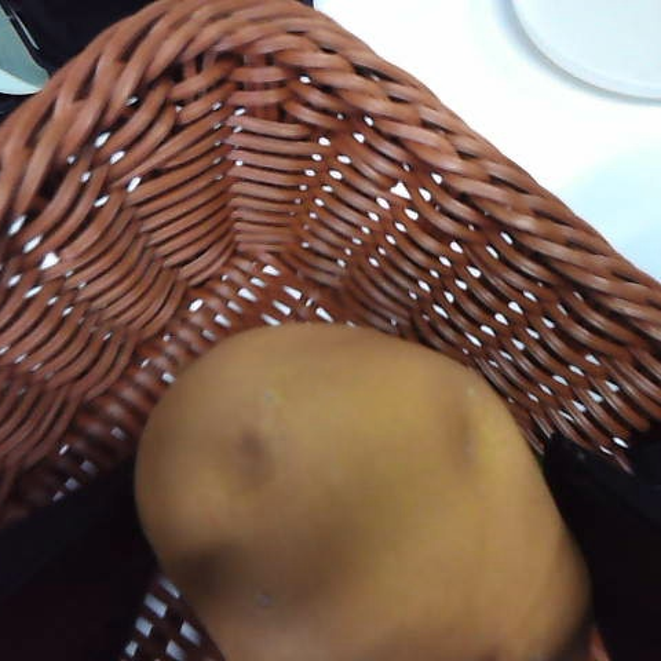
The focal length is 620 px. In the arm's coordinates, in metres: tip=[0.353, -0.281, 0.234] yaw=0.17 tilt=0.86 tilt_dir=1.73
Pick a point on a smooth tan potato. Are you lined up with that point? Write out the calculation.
Smooth tan potato: at (358, 501)
Where the gripper would land, going straight down: (362, 458)
Gap right in the picture ~ -0.001 m
Gap up in the picture ~ -0.021 m
Picture right, in the arm's axes = (cos(yaw), sin(yaw)) = (cos(0.17), sin(0.17)) = (0.986, 0.169)
Picture up, in the arm's axes = (-sin(yaw), cos(yaw)) = (-0.169, 0.986)
Move = gap right * picture right + gap up * picture up = -0.001 * (0.986, 0.169) + (-0.021) * (-0.169, 0.986) = (0.003, -0.021) m
Target = tip + move = (0.353, -0.281) + (0.003, -0.021) = (0.356, -0.302) m
Length of the move = sqrt(0.003**2 + (-0.021)**2) = 0.021 m
Lined up (within 0.02 m)? 0.021 >= 0.02, so no
